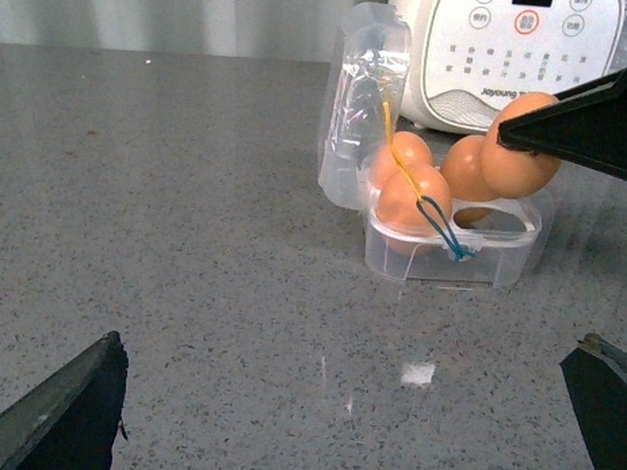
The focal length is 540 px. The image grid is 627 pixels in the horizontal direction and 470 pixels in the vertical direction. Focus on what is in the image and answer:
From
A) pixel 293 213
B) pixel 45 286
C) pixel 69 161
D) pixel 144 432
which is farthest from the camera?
pixel 69 161

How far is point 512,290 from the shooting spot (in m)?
0.322

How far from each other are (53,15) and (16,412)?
778mm

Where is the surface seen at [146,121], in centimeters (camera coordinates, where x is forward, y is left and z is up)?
(51.8, 16.1, 11.0)

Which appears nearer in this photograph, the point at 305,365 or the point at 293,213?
the point at 305,365

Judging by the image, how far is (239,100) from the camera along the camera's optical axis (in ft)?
1.912

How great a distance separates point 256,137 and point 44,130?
193 millimetres

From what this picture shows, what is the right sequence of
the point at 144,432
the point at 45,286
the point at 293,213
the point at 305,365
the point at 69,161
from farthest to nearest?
the point at 69,161, the point at 293,213, the point at 45,286, the point at 305,365, the point at 144,432

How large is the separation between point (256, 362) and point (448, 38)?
0.328 m

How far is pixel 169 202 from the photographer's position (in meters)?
0.383

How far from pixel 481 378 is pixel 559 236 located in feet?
0.553

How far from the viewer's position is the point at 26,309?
278 mm

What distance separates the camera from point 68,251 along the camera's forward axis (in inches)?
12.78

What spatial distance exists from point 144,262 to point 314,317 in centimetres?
11.0

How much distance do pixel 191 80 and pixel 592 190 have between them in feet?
1.465

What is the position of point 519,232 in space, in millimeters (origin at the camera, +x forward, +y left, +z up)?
(313, -118, 1)

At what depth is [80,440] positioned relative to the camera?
81 mm

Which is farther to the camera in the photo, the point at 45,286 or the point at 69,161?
the point at 69,161

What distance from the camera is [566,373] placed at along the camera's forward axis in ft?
0.341

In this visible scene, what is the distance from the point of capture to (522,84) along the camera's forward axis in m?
0.465

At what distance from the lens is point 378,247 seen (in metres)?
0.317

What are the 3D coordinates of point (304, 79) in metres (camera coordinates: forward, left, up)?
(0.672, 0.012, 0.193)

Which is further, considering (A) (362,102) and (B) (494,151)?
(B) (494,151)
